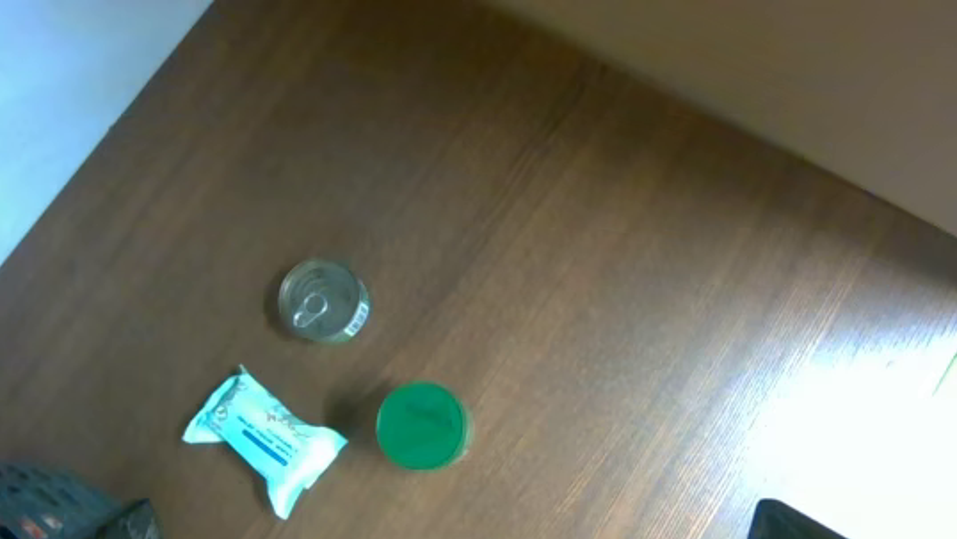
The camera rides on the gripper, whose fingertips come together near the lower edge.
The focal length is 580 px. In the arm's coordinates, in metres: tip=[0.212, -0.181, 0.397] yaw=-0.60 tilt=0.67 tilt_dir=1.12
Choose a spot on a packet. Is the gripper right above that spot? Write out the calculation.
Packet: pixel (287, 447)
Where the gripper would land: (516, 473)
Error right in the picture ≈ -0.190 m
Error up in the picture ≈ 0.019 m
Picture right, in the arm's axes = (cos(yaw), sin(yaw)) = (cos(-0.60), sin(-0.60)) = (0.825, -0.565)
Picture up, in the arm's axes = (-sin(yaw), cos(yaw)) = (0.565, 0.825)
Move = error right × picture right + error up × picture up = -0.190 × (0.825, -0.565) + 0.019 × (0.565, 0.825) = (-0.146, 0.123) m
New position = tip + move = (0.212, -0.181) + (-0.146, 0.123) = (0.066, -0.058) m
Distance to move = √((-0.146)² + 0.123²) = 0.191 m
Lined up (within 0.02 m)? 0.191 ≥ 0.02, so no
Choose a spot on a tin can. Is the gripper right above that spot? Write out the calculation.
Tin can: pixel (322, 299)
Where the gripper would land: (516, 473)
Error right in the picture ≈ -0.169 m
Error up in the picture ≈ 0.147 m
Picture right, in the arm's axes = (cos(yaw), sin(yaw)) = (cos(-0.60), sin(-0.60)) = (0.825, -0.565)
Picture up, in the arm's axes = (-sin(yaw), cos(yaw)) = (0.565, 0.825)
Move = error right × picture right + error up × picture up = -0.169 × (0.825, -0.565) + 0.147 × (0.565, 0.825) = (-0.056, 0.217) m
New position = tip + move = (0.212, -0.181) + (-0.056, 0.217) = (0.156, 0.036) m
Distance to move = √((-0.056)² + 0.217²) = 0.224 m
Lined up (within 0.02 m)? 0.224 ≥ 0.02, so no
